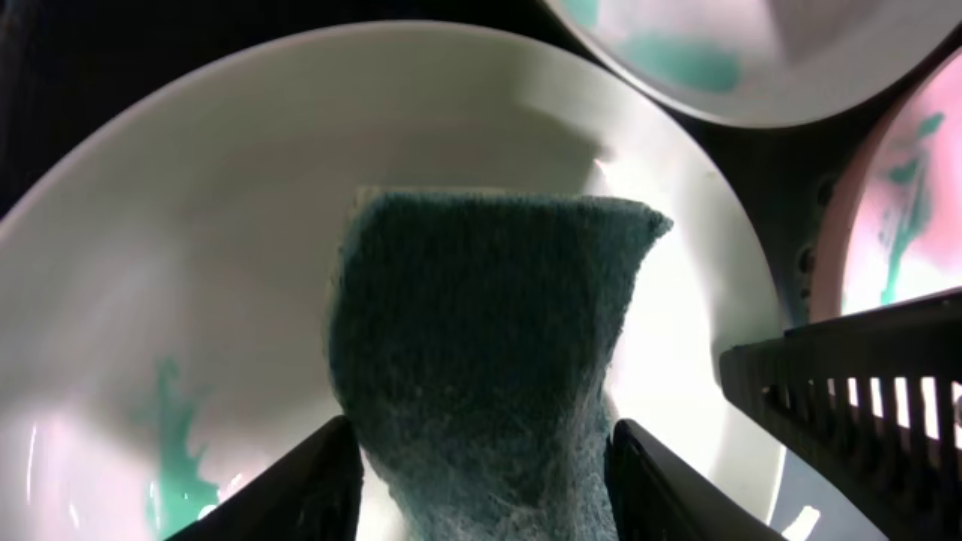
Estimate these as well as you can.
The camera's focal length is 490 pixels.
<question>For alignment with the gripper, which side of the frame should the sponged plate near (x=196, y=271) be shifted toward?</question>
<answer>right</answer>
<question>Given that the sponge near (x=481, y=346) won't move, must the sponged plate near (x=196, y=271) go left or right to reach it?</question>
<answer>right</answer>
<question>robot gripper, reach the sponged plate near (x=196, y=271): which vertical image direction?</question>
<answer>up</answer>
